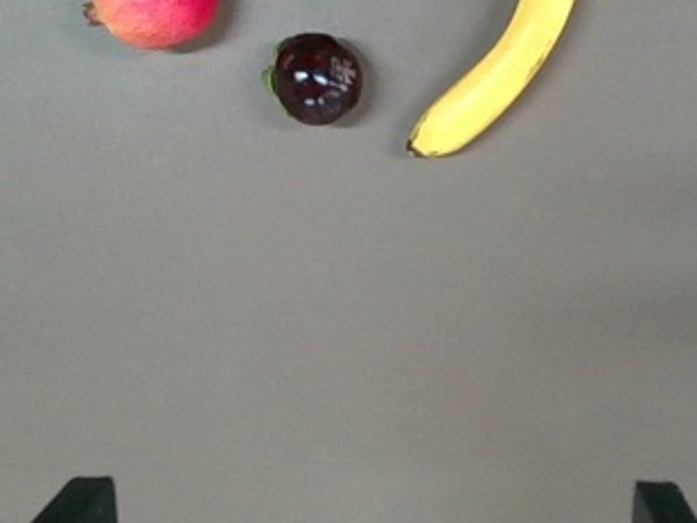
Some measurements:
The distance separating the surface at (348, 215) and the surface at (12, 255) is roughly 10.0 inches.
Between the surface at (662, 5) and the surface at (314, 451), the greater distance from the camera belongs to the surface at (314, 451).
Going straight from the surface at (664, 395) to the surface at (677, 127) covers 7.6 inches.
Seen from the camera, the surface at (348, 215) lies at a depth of 24.6 inches.
